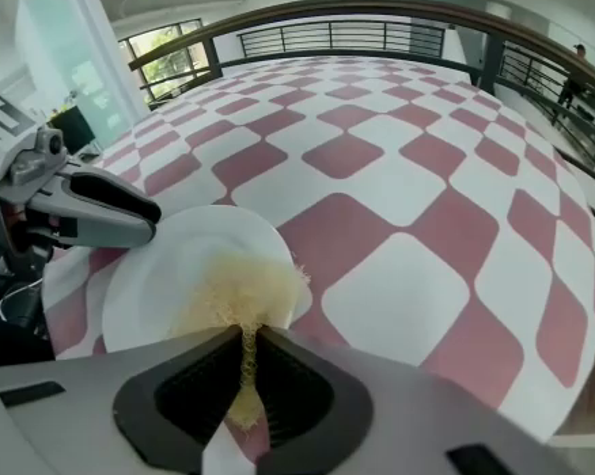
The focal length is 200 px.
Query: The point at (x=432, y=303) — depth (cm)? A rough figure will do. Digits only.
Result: 12
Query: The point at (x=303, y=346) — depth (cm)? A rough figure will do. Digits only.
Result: 9
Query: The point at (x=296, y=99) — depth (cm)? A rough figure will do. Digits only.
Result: 33
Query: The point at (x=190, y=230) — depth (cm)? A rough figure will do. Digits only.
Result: 16
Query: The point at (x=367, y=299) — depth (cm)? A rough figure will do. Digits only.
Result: 13
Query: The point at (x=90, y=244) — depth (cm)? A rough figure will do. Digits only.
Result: 11
